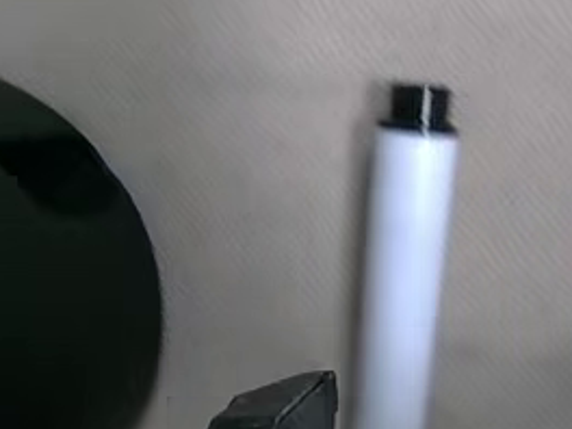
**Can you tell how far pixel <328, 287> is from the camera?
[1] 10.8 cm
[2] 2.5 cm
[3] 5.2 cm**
[1]

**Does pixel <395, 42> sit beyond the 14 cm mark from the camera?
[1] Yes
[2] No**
[2]

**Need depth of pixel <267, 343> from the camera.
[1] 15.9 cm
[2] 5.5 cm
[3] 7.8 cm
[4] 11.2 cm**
[4]

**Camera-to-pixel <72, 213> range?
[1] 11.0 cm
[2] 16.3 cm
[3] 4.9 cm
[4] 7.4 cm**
[1]

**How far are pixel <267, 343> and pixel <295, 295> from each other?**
0.8 cm

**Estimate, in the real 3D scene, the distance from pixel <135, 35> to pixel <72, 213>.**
2.3 cm

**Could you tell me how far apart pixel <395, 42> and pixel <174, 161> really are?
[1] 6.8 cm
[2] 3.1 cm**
[2]

